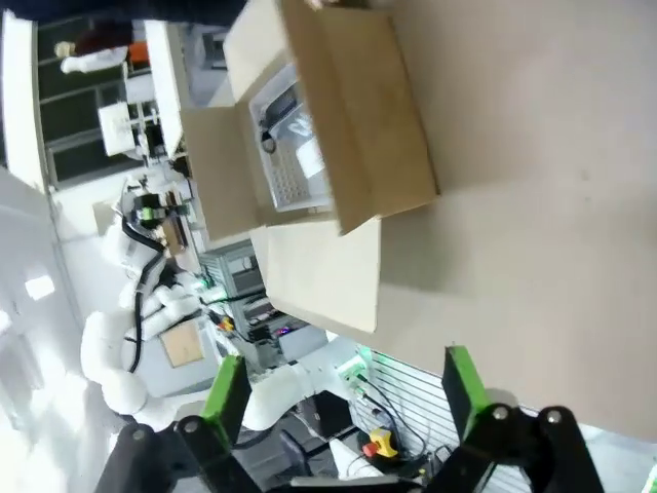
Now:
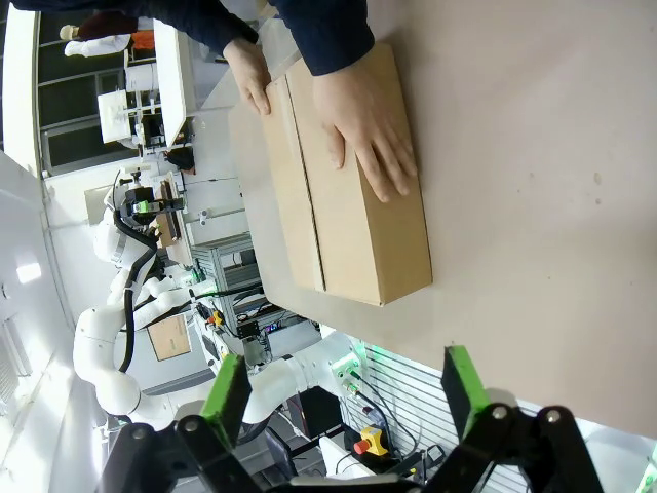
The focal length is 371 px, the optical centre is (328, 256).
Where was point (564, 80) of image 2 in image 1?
[545, 71]
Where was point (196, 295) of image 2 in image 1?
[206, 302]
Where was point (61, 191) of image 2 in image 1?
[68, 205]
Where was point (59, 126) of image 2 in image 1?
[62, 142]
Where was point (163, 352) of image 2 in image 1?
[177, 359]
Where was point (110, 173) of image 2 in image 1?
[116, 184]
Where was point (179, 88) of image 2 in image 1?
[175, 99]
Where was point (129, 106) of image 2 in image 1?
[131, 117]
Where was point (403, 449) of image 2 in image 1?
[413, 450]
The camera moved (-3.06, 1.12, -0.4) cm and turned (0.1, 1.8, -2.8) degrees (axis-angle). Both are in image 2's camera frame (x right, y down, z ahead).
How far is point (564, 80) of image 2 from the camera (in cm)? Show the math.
In image 1: (545, 71)
Lens distortion: too large to triangulate
Depth ≈ 28.2 cm
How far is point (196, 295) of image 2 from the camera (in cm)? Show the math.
In image 1: (206, 302)
Lens distortion: too large to triangulate
Depth ≈ 224.3 cm
